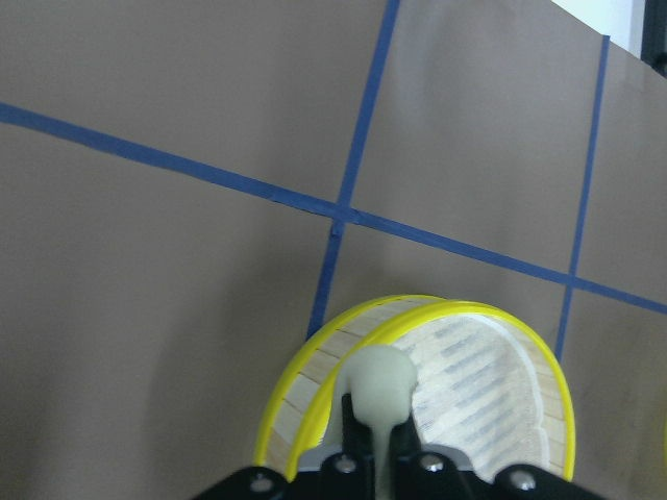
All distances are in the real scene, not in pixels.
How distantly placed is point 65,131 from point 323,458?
0.227 metres

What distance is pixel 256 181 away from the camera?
30.4 cm

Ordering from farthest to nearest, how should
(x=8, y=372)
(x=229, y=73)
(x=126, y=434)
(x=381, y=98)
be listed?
(x=381, y=98), (x=229, y=73), (x=126, y=434), (x=8, y=372)

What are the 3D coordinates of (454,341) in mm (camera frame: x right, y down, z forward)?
(81, 64, 335)

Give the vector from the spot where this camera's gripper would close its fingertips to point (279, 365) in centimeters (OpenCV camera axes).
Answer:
(-4.9, 1.6, 15.1)

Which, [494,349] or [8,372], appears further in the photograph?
[494,349]

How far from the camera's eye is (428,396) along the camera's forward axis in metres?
0.328

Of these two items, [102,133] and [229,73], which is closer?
[102,133]

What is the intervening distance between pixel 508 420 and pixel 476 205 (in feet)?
0.543

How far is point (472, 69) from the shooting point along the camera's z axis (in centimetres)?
38.4

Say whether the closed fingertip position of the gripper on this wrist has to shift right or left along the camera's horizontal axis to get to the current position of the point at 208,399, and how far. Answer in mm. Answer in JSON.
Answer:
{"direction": "left", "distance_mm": 90}

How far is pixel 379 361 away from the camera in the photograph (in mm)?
160

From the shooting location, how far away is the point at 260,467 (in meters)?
0.110

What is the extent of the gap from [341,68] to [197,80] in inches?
3.91

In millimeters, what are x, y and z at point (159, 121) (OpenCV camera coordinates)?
(-103, -74, 278)

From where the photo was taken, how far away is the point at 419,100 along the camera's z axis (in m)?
0.361

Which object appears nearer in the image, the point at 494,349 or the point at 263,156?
the point at 263,156

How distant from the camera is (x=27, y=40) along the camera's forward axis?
9.75 inches

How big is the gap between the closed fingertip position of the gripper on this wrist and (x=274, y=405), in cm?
15.2

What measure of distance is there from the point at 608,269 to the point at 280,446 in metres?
0.360

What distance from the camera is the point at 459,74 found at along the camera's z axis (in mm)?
378

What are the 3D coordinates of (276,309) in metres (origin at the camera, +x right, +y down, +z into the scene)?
(-0.040, 0.039, 0.310)

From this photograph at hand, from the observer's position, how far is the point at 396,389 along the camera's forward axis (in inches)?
5.82

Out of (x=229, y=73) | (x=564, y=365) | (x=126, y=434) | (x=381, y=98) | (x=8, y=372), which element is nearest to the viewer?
(x=8, y=372)

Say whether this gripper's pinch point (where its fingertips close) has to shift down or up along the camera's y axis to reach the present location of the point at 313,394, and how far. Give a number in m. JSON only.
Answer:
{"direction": "down", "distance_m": 0.024}

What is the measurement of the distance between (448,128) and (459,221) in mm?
72

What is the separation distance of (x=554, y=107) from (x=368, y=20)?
196mm
